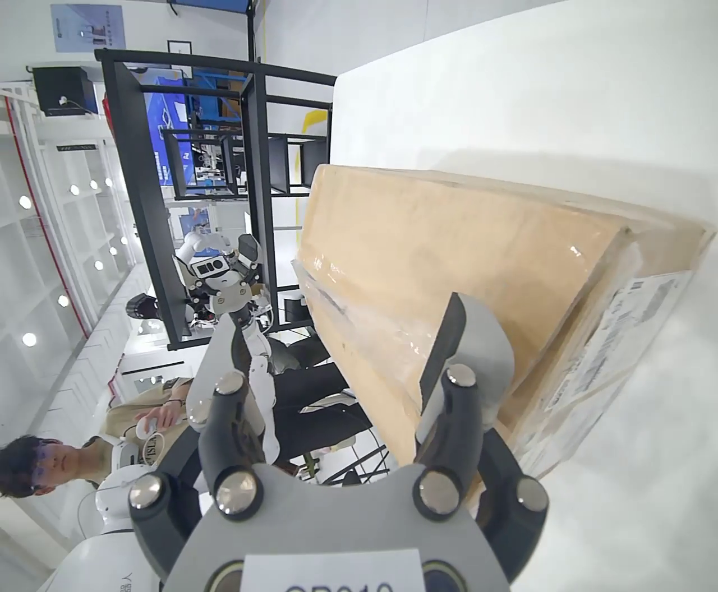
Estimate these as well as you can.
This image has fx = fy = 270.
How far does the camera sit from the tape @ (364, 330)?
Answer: About 22.1 centimeters.
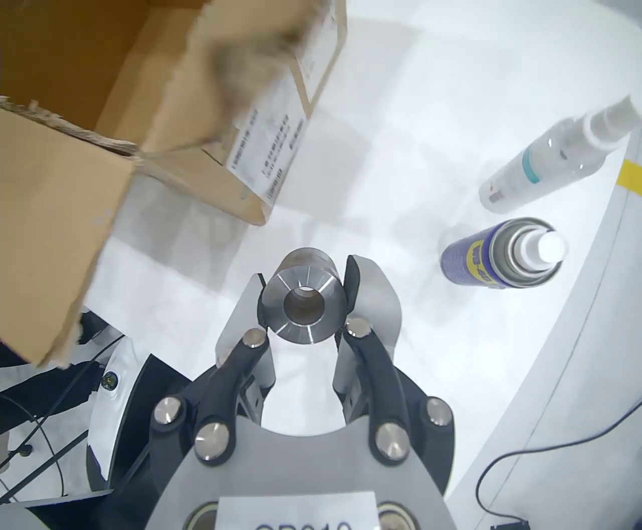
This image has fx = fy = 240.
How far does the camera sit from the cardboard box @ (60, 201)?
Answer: About 12.1 centimeters.
